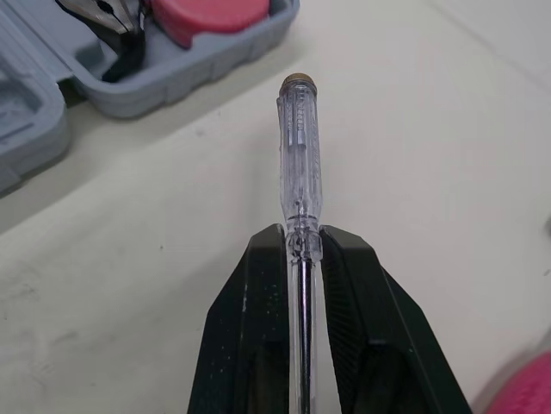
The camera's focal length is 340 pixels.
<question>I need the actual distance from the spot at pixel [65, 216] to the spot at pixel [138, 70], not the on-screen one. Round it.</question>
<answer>0.07 m</answer>
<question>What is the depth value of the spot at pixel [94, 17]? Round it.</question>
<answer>0.14 m</answer>
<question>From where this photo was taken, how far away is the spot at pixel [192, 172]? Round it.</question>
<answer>0.14 m</answer>
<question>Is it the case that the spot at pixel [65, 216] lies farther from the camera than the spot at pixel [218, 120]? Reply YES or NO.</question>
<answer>NO</answer>
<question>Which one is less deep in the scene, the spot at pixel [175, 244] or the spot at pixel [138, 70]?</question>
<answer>the spot at pixel [175, 244]</answer>
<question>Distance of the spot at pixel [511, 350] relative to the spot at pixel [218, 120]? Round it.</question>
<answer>0.15 m</answer>
